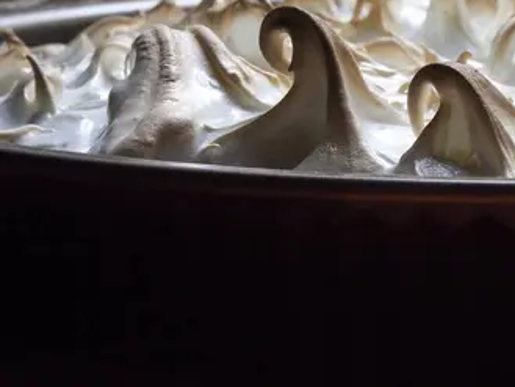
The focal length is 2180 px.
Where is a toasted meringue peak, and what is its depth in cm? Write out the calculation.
Pixel: (302, 108)
Edges: (287, 168), (323, 22)
Apparent size = sqrt((323 - 287)^2 + (168 - 22)^2) = 150 px
True size: about 3.2 cm
Distance from the camera = focal length * true size / apparent size = 2180 * 3.2 / 150 = 46.5 cm
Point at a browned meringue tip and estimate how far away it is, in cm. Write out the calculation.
Pixel: (456, 124)
Edges: (417, 74), (506, 176)
Apparent size = sqrt((506 - 417)^2 + (176 - 74)^2) = 135 px
True size: about 2.8 cm
Distance from the camera = focal length * true size / apparent size = 2180 * 2.8 / 135 = 45.2 cm
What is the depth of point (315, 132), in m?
0.465
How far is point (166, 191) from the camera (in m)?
0.410
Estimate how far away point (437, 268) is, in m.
0.406
